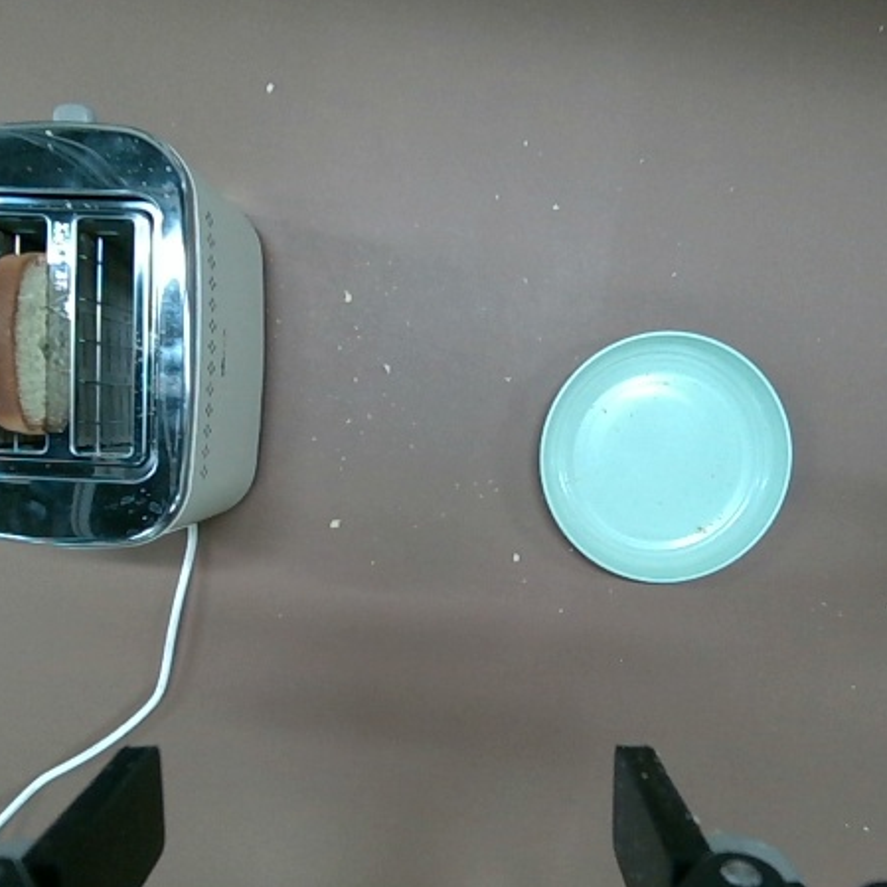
> What's the depth to the toaster?
[A] 99 cm
[B] 47 cm
[B] 47 cm
> Does the width of the pale green plate exceed 10 cm?
[A] No
[B] Yes
[B] Yes
> For this image, determine the depth of the pale green plate.
[A] 94 cm
[B] 61 cm
[B] 61 cm
